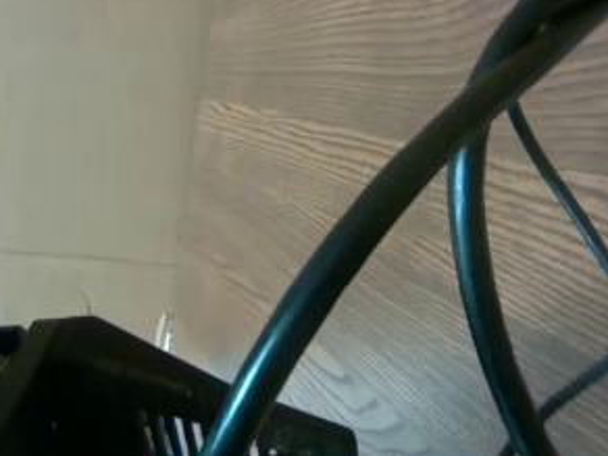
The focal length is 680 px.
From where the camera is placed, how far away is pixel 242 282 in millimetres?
671

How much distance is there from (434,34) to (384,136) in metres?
0.07

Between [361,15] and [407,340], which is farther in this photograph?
[361,15]

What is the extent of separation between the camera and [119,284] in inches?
34.05

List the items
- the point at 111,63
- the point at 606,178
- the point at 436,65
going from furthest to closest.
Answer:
the point at 111,63
the point at 436,65
the point at 606,178

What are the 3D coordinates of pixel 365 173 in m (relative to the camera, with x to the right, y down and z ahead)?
(0.040, -0.037, 0.476)

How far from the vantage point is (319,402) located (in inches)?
19.99

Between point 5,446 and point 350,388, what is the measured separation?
0.35 metres

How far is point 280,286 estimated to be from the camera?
0.59 m

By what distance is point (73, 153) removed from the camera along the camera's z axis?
80.5cm

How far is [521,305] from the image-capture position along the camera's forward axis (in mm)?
338

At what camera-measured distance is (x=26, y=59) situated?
0.76 m

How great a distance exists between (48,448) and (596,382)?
228mm

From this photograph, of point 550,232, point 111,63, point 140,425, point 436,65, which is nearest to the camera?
point 140,425

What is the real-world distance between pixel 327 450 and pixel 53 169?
71.7 centimetres

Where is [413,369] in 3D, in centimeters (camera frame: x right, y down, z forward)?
(6.2, 8.4, 40.8)

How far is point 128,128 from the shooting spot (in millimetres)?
827

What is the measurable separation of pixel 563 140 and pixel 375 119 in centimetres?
16.5

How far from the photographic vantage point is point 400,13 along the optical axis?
452 mm

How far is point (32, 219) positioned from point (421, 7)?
0.56 meters

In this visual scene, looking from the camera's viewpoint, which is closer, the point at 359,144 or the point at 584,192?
the point at 584,192

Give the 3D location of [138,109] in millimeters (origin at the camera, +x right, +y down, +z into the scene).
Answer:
(-207, -148, 828)

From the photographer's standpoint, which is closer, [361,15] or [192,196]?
[361,15]
